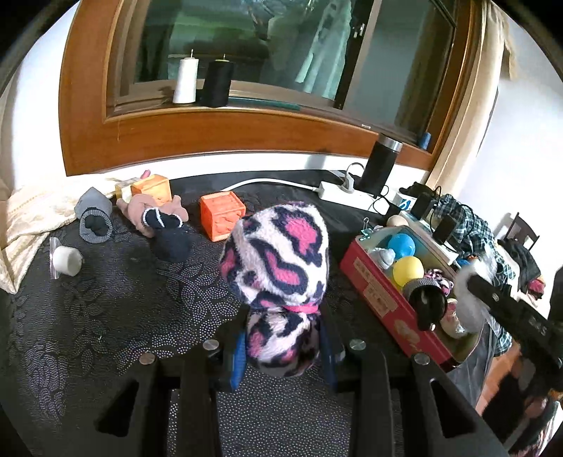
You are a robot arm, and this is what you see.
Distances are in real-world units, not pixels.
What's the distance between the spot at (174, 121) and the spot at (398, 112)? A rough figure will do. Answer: Roughly 104 centimetres.
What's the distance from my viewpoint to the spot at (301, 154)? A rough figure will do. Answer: About 58 centimetres.
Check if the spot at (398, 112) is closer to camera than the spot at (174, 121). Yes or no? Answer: no
